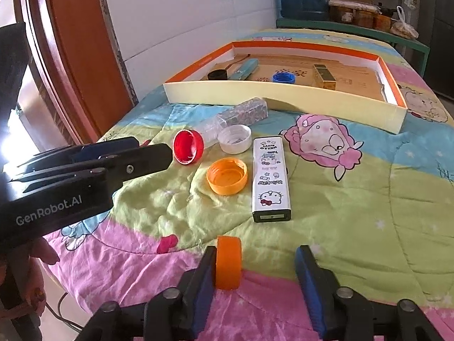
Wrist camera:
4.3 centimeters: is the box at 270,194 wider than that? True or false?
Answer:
false
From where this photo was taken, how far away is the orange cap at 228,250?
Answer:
about 11 centimeters
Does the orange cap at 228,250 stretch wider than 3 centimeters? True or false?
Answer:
false
